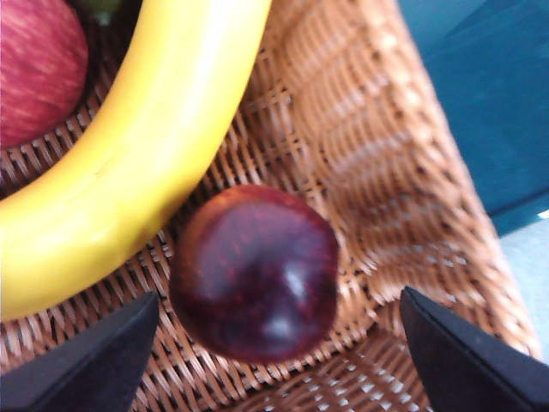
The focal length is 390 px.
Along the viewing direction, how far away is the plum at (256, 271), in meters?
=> 0.114 m
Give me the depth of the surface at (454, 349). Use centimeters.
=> 9.0 cm
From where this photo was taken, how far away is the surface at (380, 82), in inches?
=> 5.2 in
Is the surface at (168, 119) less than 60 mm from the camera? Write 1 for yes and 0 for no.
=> 0
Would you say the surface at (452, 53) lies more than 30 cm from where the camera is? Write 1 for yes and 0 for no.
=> 0
